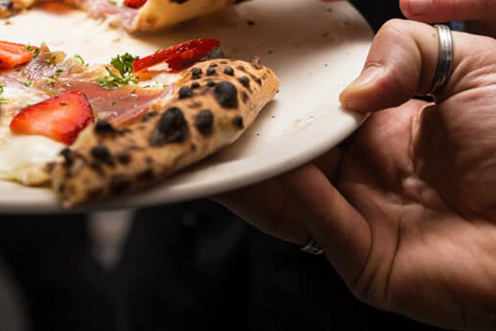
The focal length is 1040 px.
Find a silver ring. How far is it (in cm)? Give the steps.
Location: (443, 59)
Endpoints: (436, 97), (446, 24)
Span in the image = √((446 − 436)² + (97 − 24)²) = 74 px
Physical span ≈ 2.3 cm
Distance from the camera = focal length × physical span / span in the image = 1040 × 2.3 / 74 = 32.3 cm
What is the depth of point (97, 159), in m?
0.28
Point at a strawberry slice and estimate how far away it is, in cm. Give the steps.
Location: (178, 54)
Endpoints: (132, 67), (220, 42)
Span in the image = √((220 − 132)² + (67 − 42)²) = 91 px
Physical span ≈ 3.1 cm
Distance from the camera = focal length × physical span / span in the image = 1040 × 3.1 / 91 = 35.4 cm
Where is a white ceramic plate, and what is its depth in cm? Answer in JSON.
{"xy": [244, 32], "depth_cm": 37.8}
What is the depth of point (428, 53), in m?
0.33
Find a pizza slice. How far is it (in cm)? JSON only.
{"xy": [109, 115], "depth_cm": 31.6}
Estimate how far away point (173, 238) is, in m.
0.53
